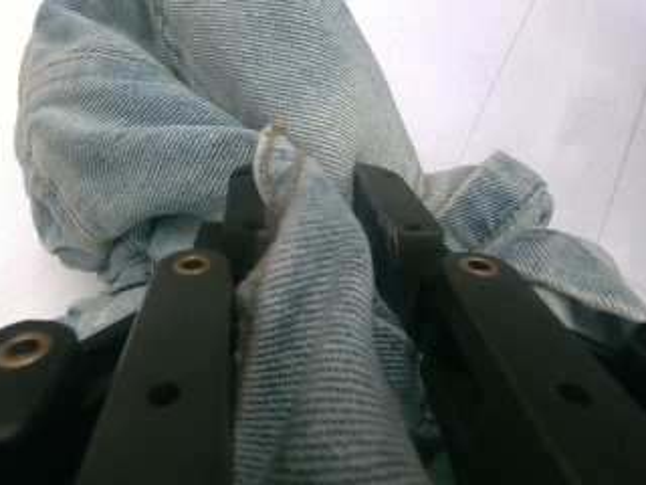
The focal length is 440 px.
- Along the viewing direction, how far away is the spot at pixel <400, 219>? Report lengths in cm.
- 9.3 cm
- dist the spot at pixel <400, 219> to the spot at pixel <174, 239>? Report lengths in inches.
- 2.3 in
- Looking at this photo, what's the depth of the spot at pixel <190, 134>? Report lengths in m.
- 0.101 m
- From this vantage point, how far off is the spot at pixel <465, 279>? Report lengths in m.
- 0.078 m
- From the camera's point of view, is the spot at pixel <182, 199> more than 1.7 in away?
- yes
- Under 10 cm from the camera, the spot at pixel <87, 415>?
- yes
